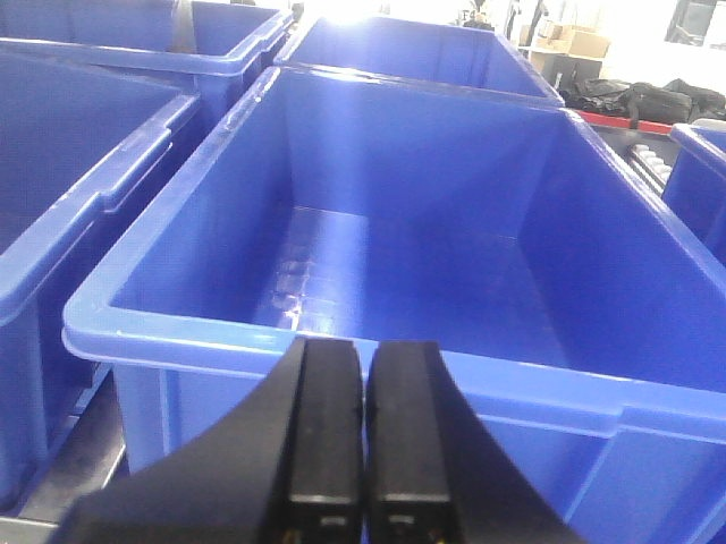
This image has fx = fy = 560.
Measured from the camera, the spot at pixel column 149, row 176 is 39.6 cm away.
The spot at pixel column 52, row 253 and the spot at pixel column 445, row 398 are 24.9 cm apart.
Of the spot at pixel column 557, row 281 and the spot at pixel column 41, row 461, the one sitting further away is the spot at pixel column 557, row 281.
